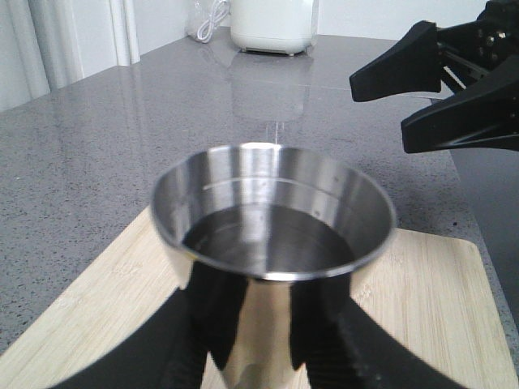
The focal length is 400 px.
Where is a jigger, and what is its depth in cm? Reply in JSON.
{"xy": [271, 224], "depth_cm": 10.8}
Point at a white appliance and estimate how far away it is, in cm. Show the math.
Pixel: (274, 26)
Edge pixels: (230, 27), (316, 27)
Size in pixels = 316 − 230 = 86 px
Physical size ≈ 21.2 cm
Depth = focal length × physical size / size in pixels = 400 × 21.2 / 86 = 98.6 cm
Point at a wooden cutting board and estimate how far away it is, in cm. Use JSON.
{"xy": [426, 291], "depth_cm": 27.8}
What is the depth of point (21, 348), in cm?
22.6
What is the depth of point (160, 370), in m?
0.064
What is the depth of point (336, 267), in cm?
9.7
